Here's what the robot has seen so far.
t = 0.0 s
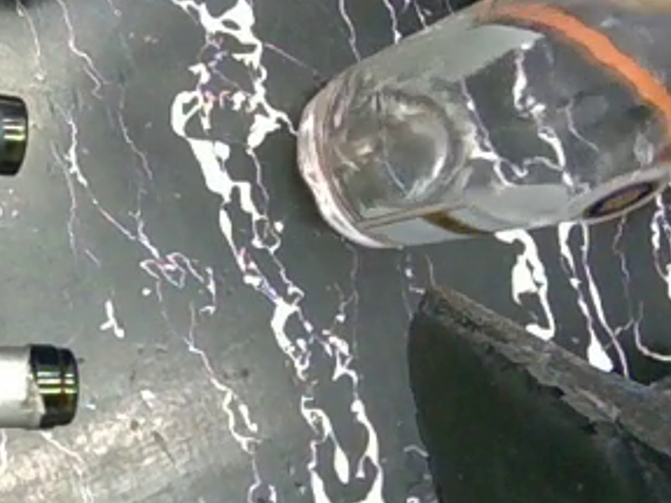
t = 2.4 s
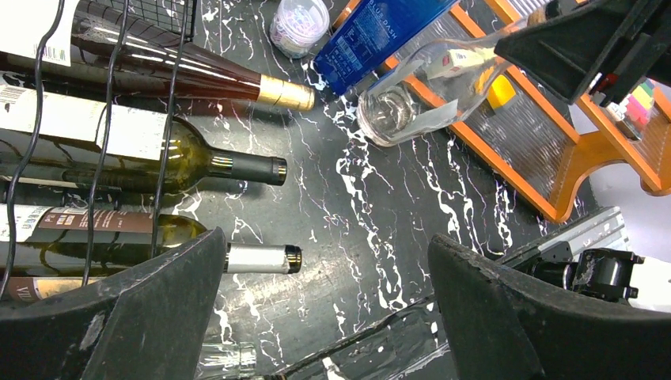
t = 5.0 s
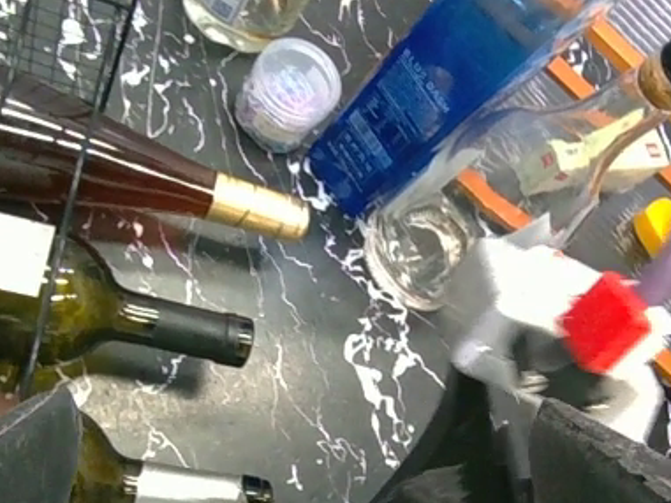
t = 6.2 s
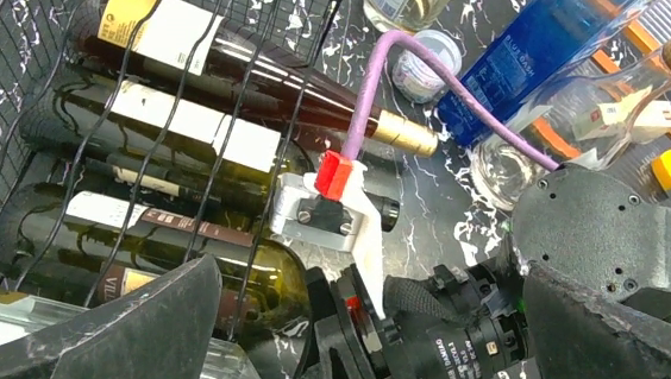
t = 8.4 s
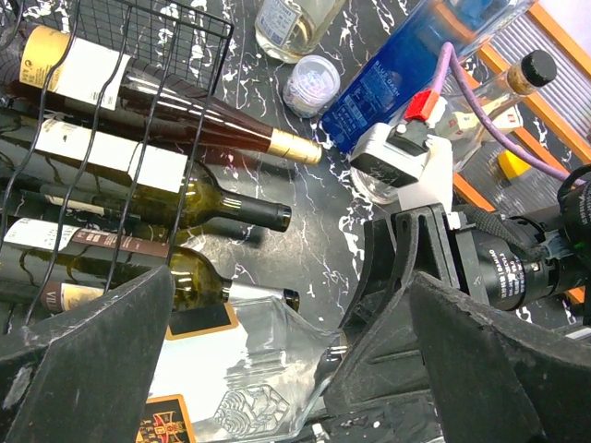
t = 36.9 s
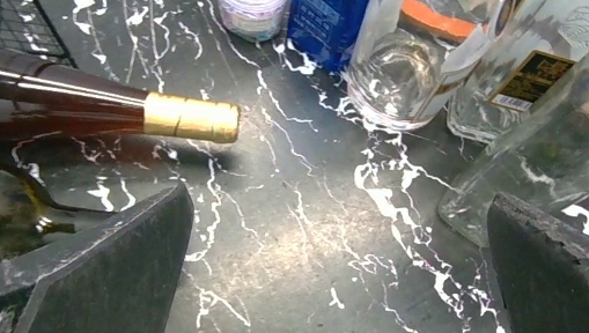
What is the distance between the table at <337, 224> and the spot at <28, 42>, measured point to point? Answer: 11.3 inches
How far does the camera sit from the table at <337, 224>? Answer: 15.2 inches from the camera.
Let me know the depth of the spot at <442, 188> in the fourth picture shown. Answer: It's about 21.1 inches away.
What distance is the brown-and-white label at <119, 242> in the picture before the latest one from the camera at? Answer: Somewhere near 12.3 inches.
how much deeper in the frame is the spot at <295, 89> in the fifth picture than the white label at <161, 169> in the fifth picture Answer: Approximately 5.1 inches.
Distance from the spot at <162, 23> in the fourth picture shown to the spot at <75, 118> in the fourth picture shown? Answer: My estimate is 3.9 inches.
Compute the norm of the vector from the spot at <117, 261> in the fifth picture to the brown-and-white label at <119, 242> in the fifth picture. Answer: Close to 1.2 inches.
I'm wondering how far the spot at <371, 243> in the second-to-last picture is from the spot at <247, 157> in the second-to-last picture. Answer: That's roughly 10.0 inches.
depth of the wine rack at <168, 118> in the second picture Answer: It's roughly 10.8 inches from the lens.
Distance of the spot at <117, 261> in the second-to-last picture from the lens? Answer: About 13.2 inches.
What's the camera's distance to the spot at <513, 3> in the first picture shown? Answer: That's 14.5 inches.
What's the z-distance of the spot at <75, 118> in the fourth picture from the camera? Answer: Roughly 15.3 inches from the viewpoint.
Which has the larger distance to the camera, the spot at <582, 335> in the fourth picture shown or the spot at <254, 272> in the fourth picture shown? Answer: The spot at <254, 272> in the fourth picture shown is deeper.
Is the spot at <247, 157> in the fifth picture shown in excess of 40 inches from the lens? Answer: no
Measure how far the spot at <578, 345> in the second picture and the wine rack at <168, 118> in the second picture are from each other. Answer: About 11.4 inches apart.
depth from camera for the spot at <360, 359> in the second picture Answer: 16.8 inches or so.
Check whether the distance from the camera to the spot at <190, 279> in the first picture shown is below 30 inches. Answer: yes
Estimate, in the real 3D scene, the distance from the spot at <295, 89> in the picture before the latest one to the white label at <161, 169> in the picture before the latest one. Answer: I'd say 8.3 inches.
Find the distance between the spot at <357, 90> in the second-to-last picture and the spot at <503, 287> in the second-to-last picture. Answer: Around 11.5 inches.
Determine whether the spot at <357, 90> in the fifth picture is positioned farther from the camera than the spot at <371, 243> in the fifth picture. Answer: yes
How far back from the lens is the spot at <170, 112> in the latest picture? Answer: I'd say 13.6 inches.
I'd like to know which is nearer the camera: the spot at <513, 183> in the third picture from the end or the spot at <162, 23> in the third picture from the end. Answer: It's the spot at <162, 23> in the third picture from the end.
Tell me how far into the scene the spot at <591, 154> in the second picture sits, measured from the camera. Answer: Looks like 23.3 inches.
